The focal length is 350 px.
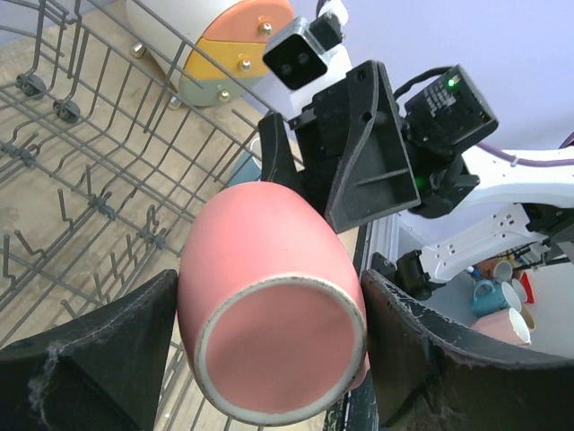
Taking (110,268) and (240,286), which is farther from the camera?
(110,268)

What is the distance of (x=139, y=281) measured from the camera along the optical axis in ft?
1.529

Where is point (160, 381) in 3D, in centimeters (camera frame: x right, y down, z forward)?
(-4.4, 5.5, 11.7)

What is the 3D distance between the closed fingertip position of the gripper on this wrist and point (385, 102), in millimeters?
150

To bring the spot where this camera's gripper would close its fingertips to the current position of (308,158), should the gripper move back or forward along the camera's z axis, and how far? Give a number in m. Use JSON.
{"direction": "forward", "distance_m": 0.147}

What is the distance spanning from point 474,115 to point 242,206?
228mm

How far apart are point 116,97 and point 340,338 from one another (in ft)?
2.054

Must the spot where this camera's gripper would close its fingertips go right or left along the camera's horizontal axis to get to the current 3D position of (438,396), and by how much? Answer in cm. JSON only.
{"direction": "right", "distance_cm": 3.8}

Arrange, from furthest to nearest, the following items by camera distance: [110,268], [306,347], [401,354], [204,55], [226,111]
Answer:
1. [226,111]
2. [110,268]
3. [204,55]
4. [306,347]
5. [401,354]

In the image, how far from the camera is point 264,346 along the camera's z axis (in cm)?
11.4

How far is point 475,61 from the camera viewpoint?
2.179 ft

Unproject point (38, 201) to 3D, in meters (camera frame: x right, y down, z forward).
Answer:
(-0.320, -0.022, 0.436)

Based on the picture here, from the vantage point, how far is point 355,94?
23.1cm

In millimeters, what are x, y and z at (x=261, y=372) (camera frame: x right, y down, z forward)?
(-10, 51, 116)

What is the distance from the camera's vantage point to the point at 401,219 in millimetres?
969

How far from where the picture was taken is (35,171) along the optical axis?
44.9cm

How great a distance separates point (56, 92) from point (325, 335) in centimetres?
60.5

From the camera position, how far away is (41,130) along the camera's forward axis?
0.479 meters

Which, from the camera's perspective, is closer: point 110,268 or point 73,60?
point 110,268

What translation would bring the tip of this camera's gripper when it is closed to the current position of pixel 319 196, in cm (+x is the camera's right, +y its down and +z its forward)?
(3.1, -4.3, 13.4)

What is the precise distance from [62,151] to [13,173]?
71 millimetres

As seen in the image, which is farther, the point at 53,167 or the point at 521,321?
the point at 521,321

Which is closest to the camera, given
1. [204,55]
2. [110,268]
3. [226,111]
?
[204,55]

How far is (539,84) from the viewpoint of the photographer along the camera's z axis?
26.03 inches

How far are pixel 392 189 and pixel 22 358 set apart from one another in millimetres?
214

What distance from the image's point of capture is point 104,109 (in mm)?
568

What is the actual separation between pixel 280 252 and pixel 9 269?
0.416 m
